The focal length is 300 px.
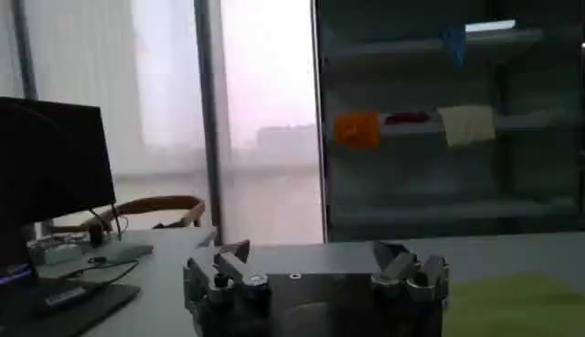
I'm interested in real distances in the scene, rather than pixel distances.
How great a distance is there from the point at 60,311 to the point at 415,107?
160.8 cm

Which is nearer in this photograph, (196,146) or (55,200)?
(55,200)

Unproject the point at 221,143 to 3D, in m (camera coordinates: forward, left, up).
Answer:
(1.894, 0.451, 0.182)

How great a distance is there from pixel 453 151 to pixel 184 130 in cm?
158.7

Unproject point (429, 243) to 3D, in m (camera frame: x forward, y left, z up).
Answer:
(0.688, -0.311, -0.162)

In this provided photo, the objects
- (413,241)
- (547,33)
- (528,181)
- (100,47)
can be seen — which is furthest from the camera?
(100,47)

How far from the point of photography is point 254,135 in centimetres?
185.8

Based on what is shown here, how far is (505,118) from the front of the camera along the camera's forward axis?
1.207 meters

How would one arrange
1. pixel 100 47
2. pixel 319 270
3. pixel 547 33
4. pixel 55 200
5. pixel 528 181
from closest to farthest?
pixel 319 270, pixel 55 200, pixel 547 33, pixel 528 181, pixel 100 47

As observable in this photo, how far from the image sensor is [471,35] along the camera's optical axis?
121.8 centimetres

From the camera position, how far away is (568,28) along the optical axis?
3.658 feet

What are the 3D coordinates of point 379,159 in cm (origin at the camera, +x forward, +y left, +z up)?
(159.5, -45.6, 6.6)

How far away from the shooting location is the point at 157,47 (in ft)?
6.218

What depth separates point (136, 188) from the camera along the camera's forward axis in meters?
1.992

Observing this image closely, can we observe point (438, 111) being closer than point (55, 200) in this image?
No

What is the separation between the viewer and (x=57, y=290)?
529mm

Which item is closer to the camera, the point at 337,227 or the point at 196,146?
the point at 337,227

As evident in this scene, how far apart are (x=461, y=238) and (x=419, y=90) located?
1.089 metres

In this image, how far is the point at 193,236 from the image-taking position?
86.4 centimetres

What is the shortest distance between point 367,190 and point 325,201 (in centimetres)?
53.0

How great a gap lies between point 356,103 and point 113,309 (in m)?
1.422

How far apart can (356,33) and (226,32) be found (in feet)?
2.570

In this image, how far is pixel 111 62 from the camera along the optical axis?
1.928 m
